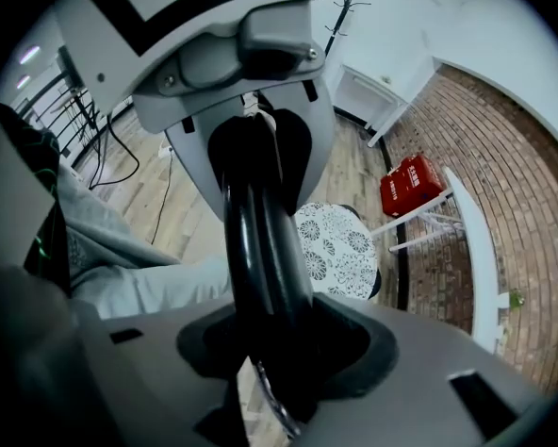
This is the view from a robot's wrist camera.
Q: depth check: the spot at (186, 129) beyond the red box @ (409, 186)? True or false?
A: false
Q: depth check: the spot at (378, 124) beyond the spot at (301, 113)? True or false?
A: true
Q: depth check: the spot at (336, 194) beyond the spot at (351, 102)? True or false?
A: false
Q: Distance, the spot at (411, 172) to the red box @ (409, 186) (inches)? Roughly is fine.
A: I'd say 5 inches.
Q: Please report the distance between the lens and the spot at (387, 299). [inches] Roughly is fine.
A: 33 inches or so.
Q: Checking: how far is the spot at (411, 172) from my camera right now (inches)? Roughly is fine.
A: Close to 34 inches.
